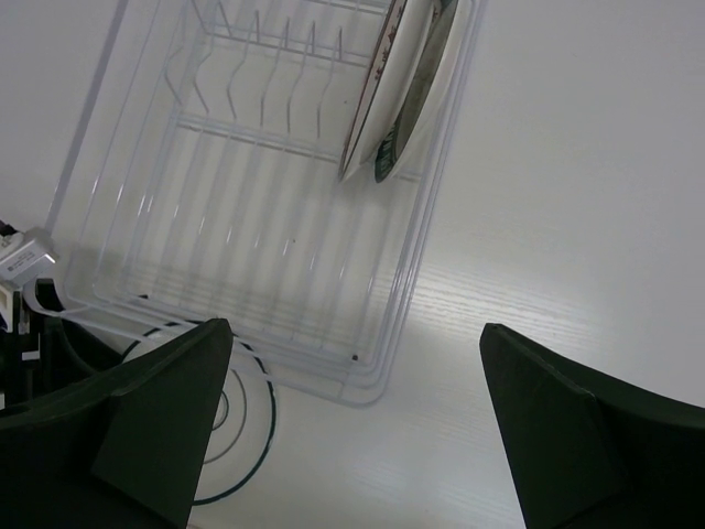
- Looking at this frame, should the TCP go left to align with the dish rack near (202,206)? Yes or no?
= Yes.
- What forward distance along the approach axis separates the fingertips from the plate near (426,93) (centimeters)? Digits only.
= 22.4
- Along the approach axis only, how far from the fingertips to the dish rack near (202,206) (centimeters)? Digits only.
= 27.2
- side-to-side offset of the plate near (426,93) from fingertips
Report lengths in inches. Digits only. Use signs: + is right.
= 2.1
